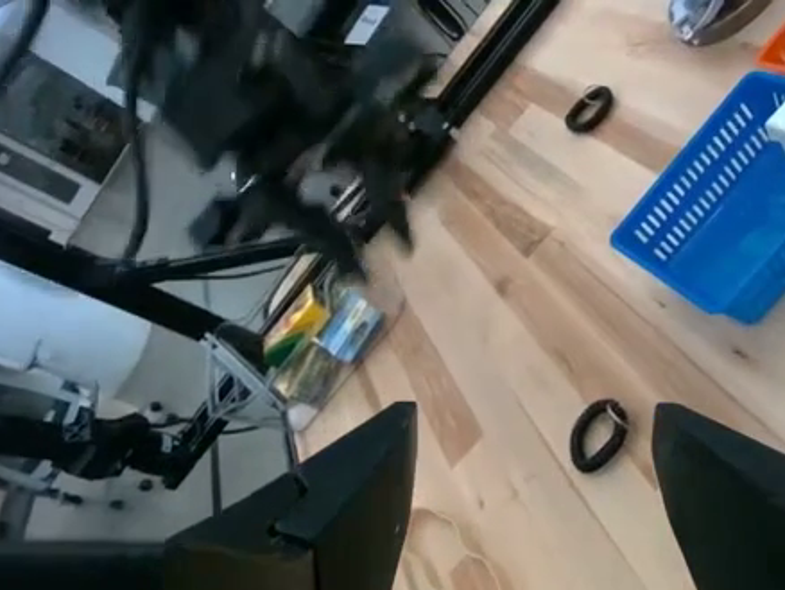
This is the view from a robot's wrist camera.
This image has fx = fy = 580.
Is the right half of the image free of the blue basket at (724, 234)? no
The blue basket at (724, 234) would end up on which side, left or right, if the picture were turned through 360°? right
